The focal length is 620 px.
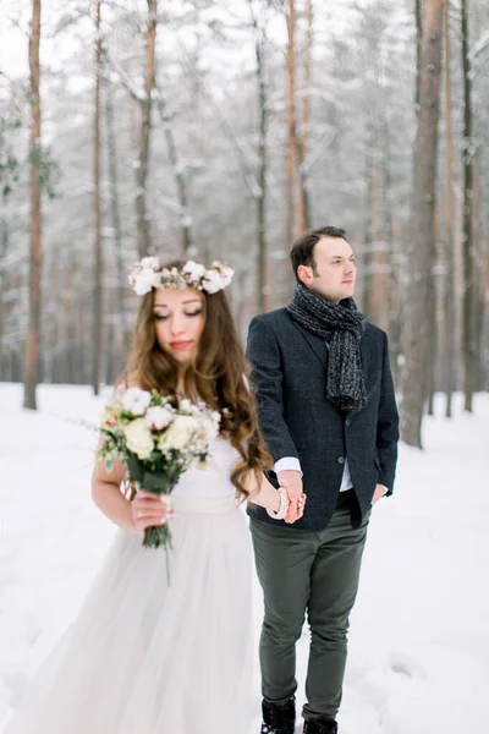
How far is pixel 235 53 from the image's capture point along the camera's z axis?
14719 millimetres

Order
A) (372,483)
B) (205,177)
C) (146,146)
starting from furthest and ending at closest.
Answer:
(205,177) → (146,146) → (372,483)

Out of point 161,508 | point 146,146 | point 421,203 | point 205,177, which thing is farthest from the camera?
point 205,177

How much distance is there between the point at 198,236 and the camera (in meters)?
24.9

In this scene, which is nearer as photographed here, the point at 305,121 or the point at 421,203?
the point at 421,203

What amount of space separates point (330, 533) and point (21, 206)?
23.9 metres

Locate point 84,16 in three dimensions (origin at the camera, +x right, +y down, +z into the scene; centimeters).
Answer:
(-318, -697, 1242)

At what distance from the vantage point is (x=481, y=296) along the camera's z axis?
2152 centimetres

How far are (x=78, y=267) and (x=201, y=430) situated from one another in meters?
29.8

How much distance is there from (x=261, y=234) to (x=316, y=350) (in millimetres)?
12875

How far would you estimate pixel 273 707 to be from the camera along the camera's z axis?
2.72m

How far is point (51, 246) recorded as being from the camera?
89.4 feet

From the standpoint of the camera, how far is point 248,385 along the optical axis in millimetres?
2404

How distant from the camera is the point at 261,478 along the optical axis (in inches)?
91.6

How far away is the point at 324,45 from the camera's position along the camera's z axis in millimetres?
14539

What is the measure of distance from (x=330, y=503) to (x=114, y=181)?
62.4 ft

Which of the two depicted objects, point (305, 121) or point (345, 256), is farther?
point (305, 121)

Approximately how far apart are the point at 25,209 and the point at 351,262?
22660mm

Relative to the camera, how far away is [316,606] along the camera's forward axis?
2730 mm

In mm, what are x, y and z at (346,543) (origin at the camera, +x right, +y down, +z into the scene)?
(448, 776, 2740)

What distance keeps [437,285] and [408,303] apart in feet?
46.8

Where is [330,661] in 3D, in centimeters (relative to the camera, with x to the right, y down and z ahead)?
(37, 126, 268)
